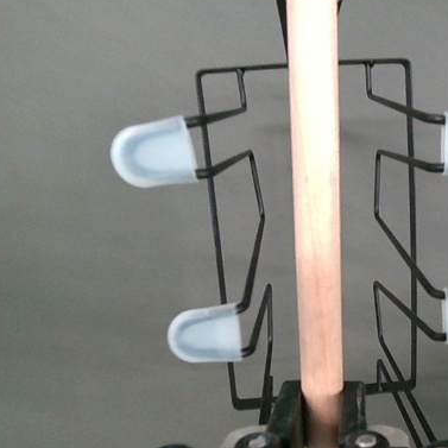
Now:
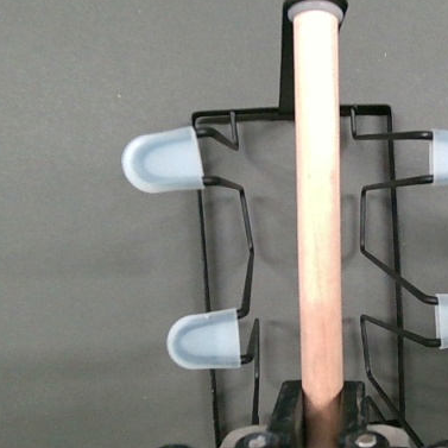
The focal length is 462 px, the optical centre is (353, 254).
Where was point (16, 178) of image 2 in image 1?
[263, 172]
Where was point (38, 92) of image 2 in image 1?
hidden
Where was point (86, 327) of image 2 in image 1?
[280, 286]
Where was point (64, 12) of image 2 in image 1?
hidden
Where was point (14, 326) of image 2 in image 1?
[234, 273]
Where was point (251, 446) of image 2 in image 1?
on the gripper
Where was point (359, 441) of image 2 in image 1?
on the gripper
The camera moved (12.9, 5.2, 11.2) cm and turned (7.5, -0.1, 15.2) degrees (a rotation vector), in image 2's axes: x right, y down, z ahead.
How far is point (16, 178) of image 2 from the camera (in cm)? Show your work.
In image 1: (263, 172)
Lens distortion: small
Without the rotation = (263, 172) rotated by (-7.5, 0.1, -15.2) degrees = (255, 259)
Shift in x = 255 − 16 = 239 px
Pixels from centre = 255 − 353 = -98 px
Depth = (focal length × move right − pixels from centre × move ahead) / shift = (462 × 12.9 − (-98) × 11.2) / 239 = (5959.8 − (-1097.6)) / 239 = 7057.4 / 239 = 29.5 cm
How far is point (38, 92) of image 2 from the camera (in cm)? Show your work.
In image 1: hidden, so can't triangulate
Depth ≈ 28.7 cm
